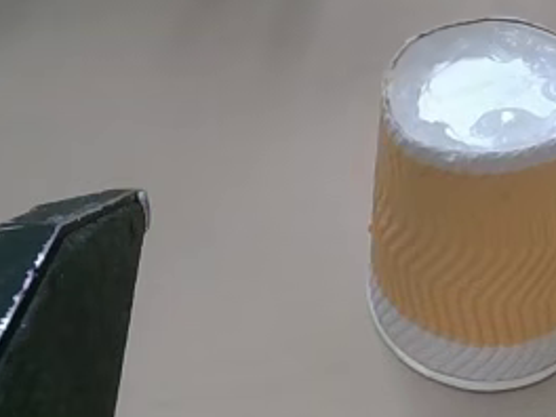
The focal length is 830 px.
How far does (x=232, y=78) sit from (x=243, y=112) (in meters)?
0.021

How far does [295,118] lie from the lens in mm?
318

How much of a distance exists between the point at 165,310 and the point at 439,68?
118 millimetres

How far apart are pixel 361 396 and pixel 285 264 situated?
0.177 ft

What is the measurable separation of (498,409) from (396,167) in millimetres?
80

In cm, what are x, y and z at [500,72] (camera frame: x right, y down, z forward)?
(5.7, -3.5, 20.8)

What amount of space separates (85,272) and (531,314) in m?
0.164

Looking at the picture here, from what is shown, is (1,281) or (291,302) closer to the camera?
(1,281)

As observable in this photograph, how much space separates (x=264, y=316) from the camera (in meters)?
0.263

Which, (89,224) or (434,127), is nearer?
(89,224)

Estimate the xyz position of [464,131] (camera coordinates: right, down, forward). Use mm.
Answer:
(44, -18, 195)

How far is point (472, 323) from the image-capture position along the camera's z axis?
222mm

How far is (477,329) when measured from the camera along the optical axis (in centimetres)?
22.4

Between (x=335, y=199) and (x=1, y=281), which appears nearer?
(x=1, y=281)

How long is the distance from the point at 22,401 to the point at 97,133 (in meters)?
0.268

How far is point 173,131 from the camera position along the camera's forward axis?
321 millimetres

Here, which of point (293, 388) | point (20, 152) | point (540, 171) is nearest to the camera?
point (540, 171)

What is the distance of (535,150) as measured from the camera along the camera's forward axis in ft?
0.615

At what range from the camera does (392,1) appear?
36.1 centimetres

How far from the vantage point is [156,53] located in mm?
353

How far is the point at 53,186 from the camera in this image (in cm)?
31.1

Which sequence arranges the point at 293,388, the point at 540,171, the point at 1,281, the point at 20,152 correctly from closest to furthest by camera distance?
1. the point at 1,281
2. the point at 540,171
3. the point at 293,388
4. the point at 20,152

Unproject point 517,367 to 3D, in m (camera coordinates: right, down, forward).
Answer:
(0.067, 0.045, 0.232)
